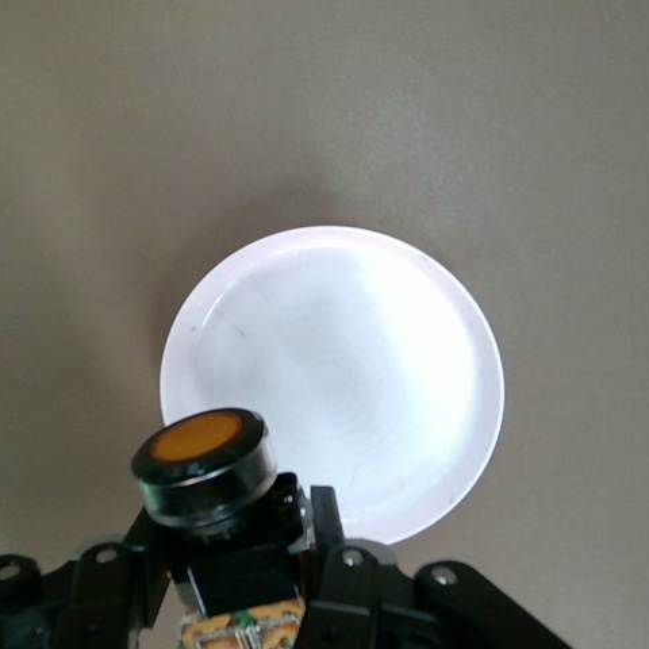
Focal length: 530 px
### Does the orange switch measure wider than 2cm across?
Yes

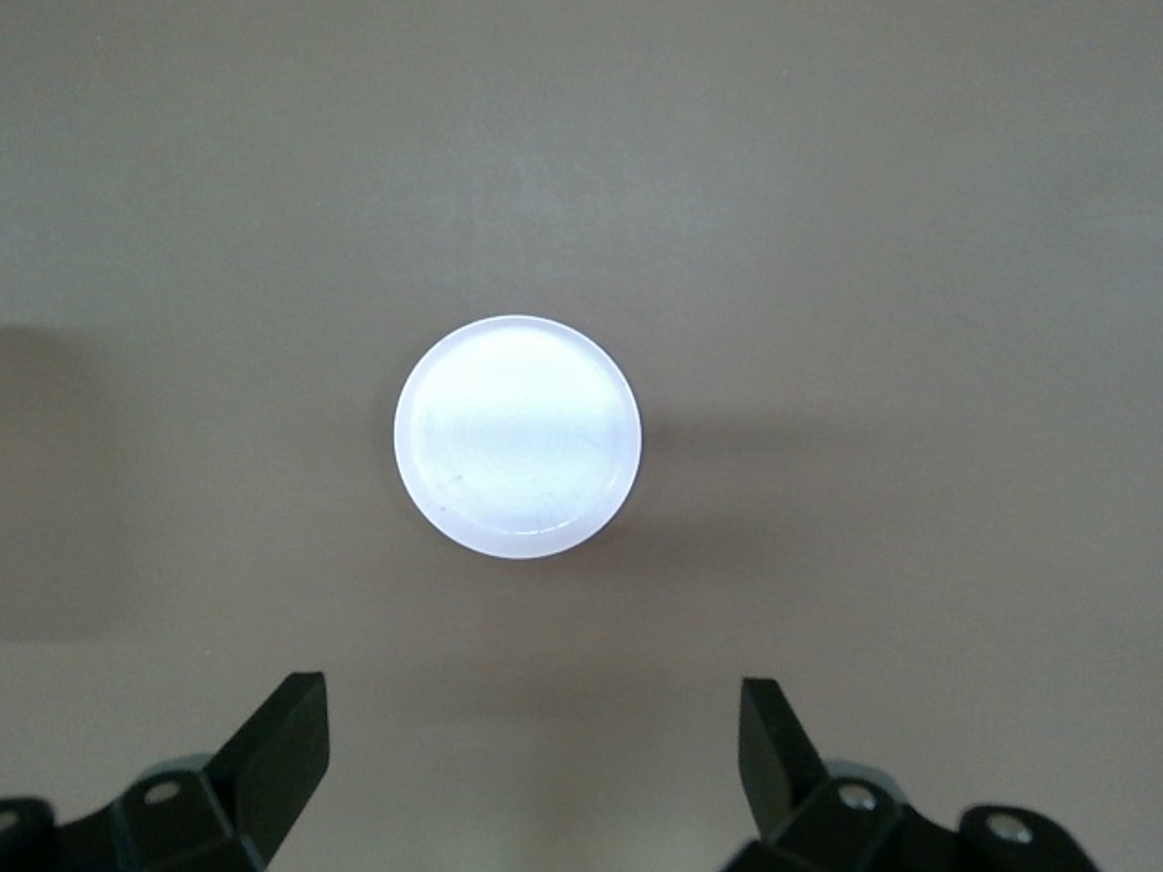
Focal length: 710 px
### Does the pale pink plate measure wider than 30cm across?
No

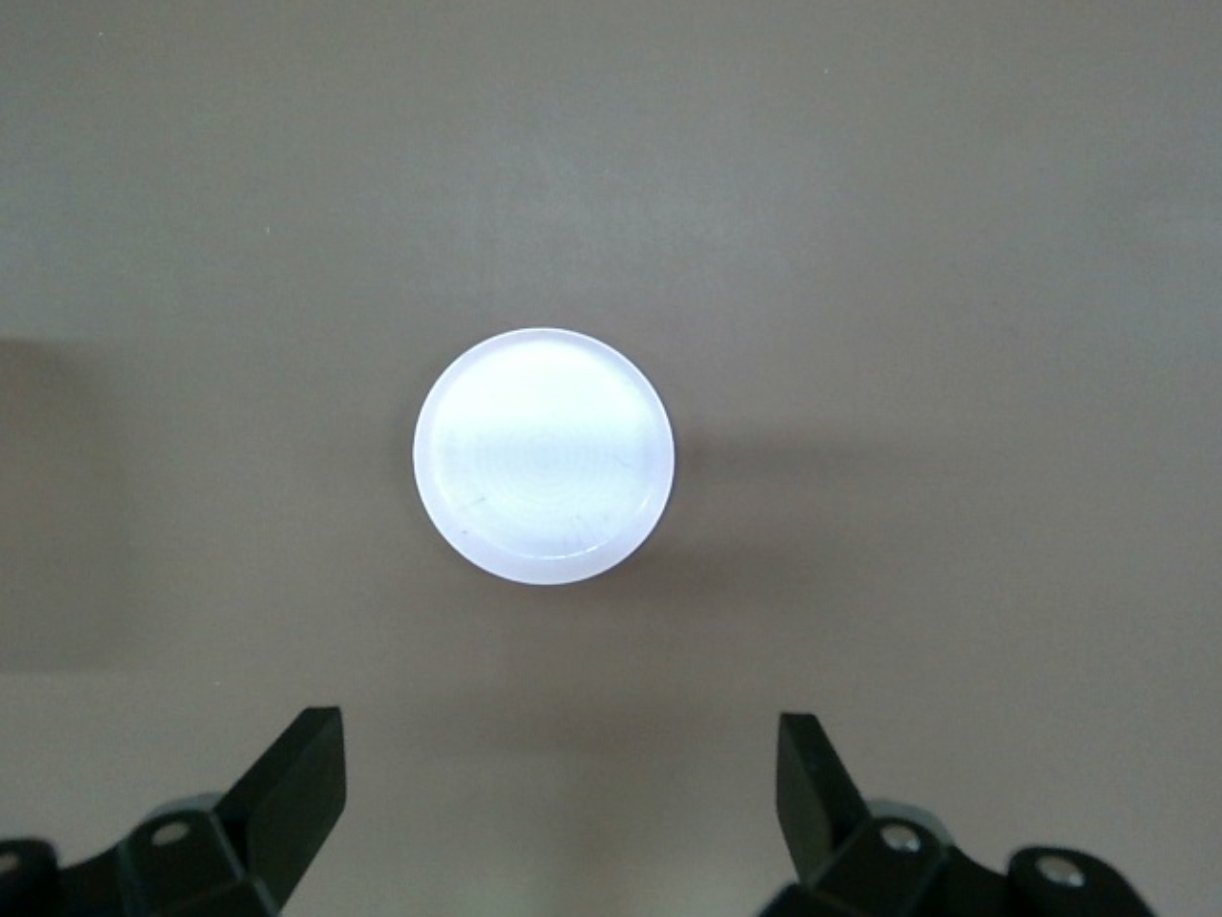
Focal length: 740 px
### Does the white plate measure wider than 10cm across?
Yes

